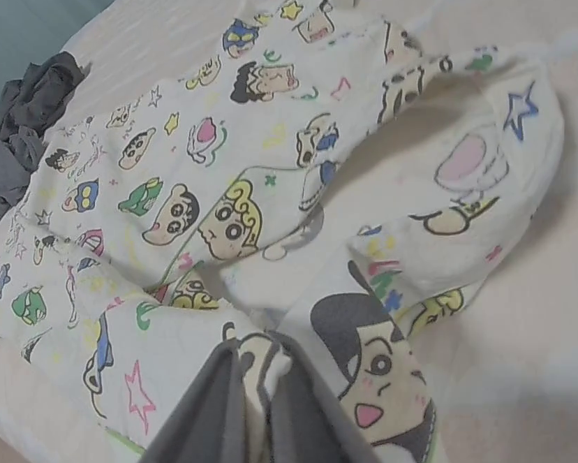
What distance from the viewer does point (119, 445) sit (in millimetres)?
187

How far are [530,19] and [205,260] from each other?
24.5 centimetres

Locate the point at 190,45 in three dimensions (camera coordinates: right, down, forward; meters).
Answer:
(-0.132, -0.247, 0.432)

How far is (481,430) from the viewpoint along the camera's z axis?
0.391 ft

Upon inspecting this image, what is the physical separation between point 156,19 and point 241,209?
626 mm

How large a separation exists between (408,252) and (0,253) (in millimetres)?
496

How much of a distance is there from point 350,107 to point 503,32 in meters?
0.110

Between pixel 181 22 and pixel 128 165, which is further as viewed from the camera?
pixel 181 22

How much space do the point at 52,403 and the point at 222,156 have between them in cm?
22.7

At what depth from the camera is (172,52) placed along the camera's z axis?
0.457 meters

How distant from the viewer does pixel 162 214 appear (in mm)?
261

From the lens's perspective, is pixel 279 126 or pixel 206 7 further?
pixel 206 7

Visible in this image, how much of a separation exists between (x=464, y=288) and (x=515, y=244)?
2.8cm

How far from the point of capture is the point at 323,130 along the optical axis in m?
0.209

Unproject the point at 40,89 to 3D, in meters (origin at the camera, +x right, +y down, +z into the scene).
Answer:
(-0.551, -0.294, 0.645)

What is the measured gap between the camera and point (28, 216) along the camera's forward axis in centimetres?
37.9

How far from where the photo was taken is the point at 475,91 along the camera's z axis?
0.163 meters

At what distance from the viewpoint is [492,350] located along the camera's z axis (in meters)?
0.127

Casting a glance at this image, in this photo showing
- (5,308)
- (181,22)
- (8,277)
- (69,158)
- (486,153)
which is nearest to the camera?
(486,153)

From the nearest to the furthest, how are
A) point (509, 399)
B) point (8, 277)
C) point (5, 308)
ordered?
point (509, 399), point (5, 308), point (8, 277)

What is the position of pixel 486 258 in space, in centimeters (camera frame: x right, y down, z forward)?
(7.3, 1.2, 13.0)

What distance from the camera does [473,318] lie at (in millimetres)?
134
